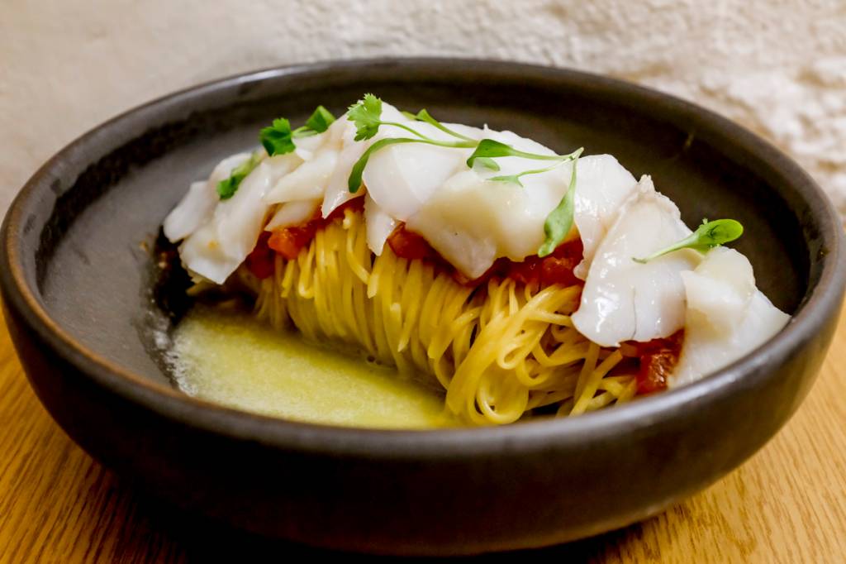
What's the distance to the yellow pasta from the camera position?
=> 298 millimeters.
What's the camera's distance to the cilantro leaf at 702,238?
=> 283 millimeters.
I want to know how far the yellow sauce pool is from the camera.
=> 314 millimeters.
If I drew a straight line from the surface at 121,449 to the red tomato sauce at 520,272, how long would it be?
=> 104 millimeters.
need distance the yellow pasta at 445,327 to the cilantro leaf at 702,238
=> 66 millimeters.
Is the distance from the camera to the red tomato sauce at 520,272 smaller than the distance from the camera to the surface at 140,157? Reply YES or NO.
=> YES.
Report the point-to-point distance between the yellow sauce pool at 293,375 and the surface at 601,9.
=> 181 millimeters.
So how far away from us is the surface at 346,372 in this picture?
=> 317 millimeters.
